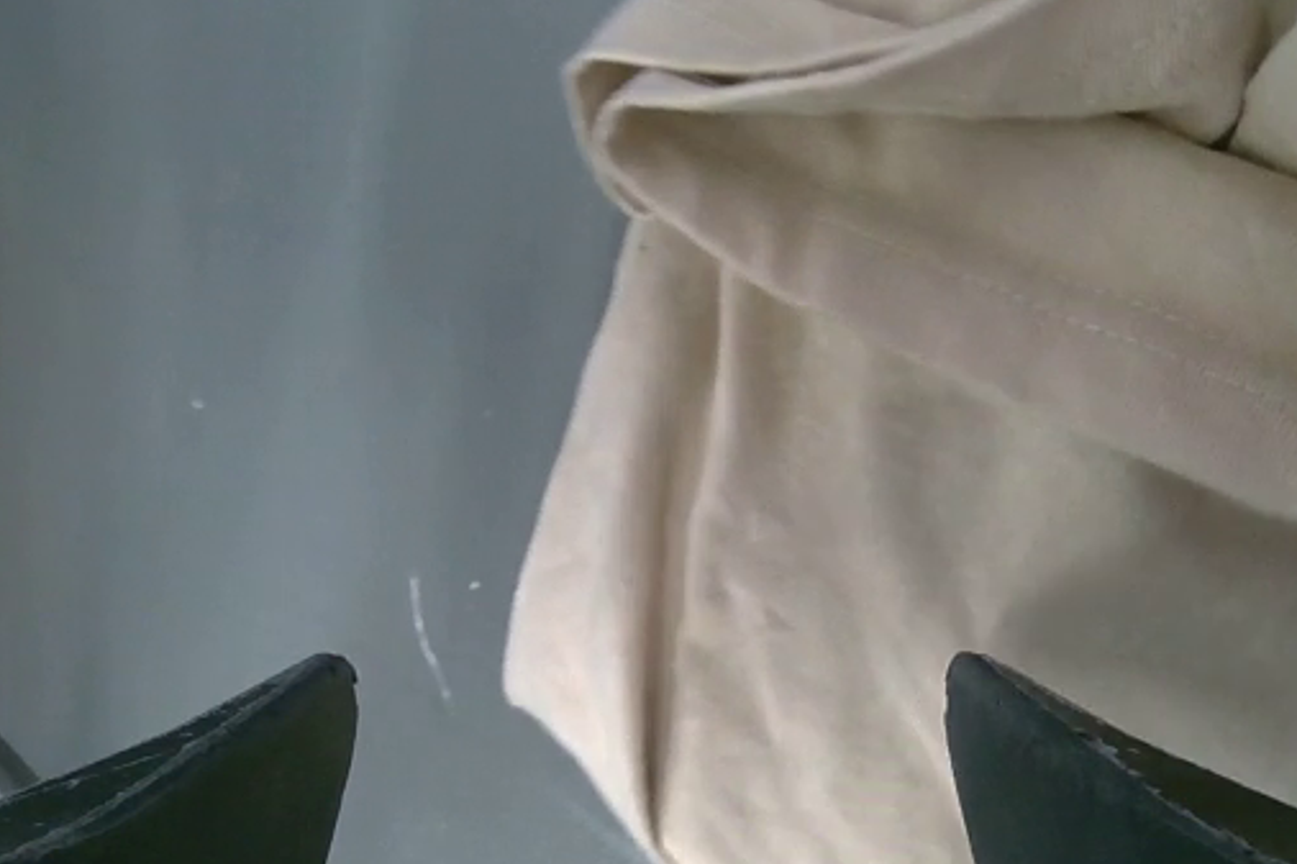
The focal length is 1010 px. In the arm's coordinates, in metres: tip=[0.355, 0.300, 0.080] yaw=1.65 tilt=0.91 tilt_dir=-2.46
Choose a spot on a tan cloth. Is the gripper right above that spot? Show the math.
Tan cloth: at (1200, 549)
Where the gripper would land: (790, 618)
Offset right in the image ≈ 0.065 m
Offset up in the image ≈ 0.019 m
Image right, in the arm's axes = (cos(yaw), sin(yaw)) = (cos(1.65), sin(1.65)) = (-0.079, 0.997)
Image up, in the arm's axes = (-sin(yaw), cos(yaw)) = (-0.997, -0.079)
Move = offset right × image right + offset up × image up = 0.065 × (-0.079, 0.997) + 0.019 × (-0.997, -0.079) = (-0.024, 0.063) m
Target = tip + move = (0.355, 0.300) + (-0.024, 0.063) = (0.331, 0.363) m
Distance to move = √((-0.024)² + 0.063²) = 0.067 m
Lined up (within 0.02 m)? 0.067 ≥ 0.02, so no
